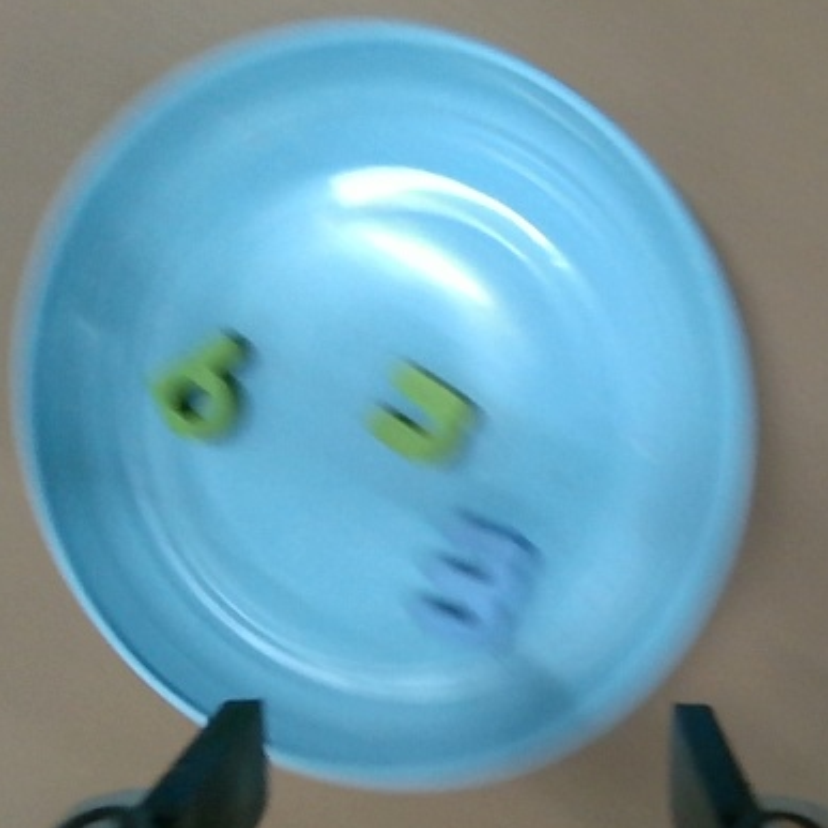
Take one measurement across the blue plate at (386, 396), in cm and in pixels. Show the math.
Actual size: about 19.6 cm
Opposite edges: (128, 661), (638, 151)
Size in pixels = sqrt((638 - 128)^2 + (661 - 151)^2) = 721 px
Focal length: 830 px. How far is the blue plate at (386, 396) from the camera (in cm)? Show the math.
Depth = focal length * actual size / size in pixels = 830 * 19.6 / 721 = 22.6 cm
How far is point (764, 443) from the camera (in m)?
0.22
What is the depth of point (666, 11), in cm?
21.1
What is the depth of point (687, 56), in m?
0.21
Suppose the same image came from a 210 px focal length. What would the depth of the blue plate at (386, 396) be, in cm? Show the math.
Depth = focal length * actual size / size in pixels = 210 * 19.6 / 721 = 5.7 cm
